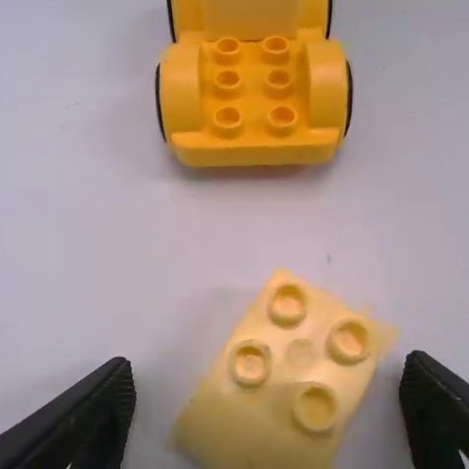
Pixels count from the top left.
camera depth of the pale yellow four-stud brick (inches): 3.4
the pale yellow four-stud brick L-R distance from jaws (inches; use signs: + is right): 0.3
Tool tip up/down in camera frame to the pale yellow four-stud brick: up
